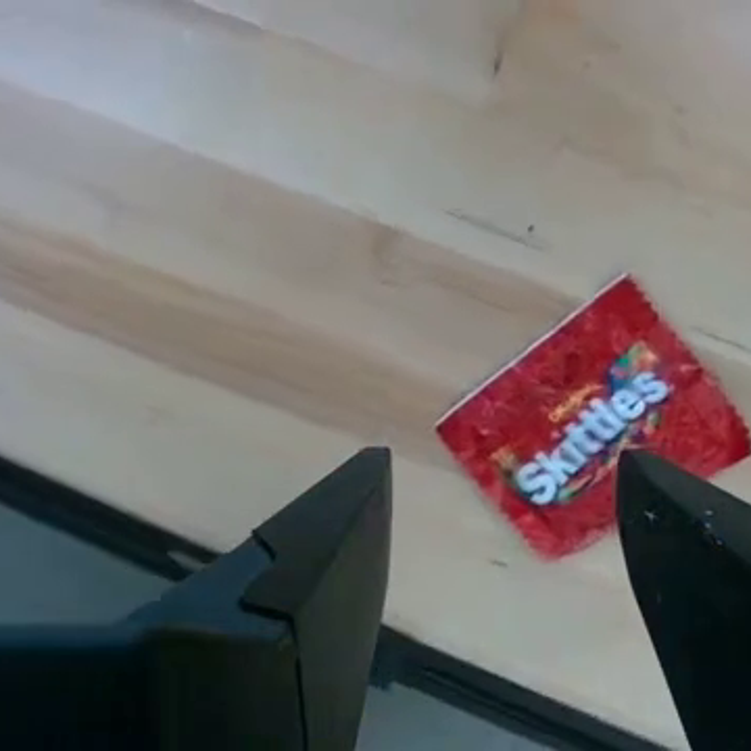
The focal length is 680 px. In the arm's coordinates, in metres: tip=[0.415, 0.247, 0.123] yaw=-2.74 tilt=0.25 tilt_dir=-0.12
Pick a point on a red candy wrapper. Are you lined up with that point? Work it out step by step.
Red candy wrapper: pixel (608, 389)
Where the gripper would land: (569, 345)
Error right in the image ≈ 0.013 m
Error up in the image ≈ -0.013 m
Image right, in the arm's axes = (cos(yaw), sin(yaw)) = (cos(-2.74), sin(-2.74)) = (-0.920, -0.391)
Image up, in the arm's axes = (-sin(yaw), cos(yaw)) = (0.391, -0.920)
Move = error right × image right + error up × image up = 0.013 × (-0.920, -0.391) + (-0.013) × (0.391, -0.920) = (-0.017, 0.007) m
Goal = tip + move = (0.415, 0.247) + (-0.017, 0.007) = (0.398, 0.254) m
Distance to move = √((-0.017)² + 0.007²) = 0.018 m
Lined up (within 0.02 m)? 0.018 < 0.02, so yes
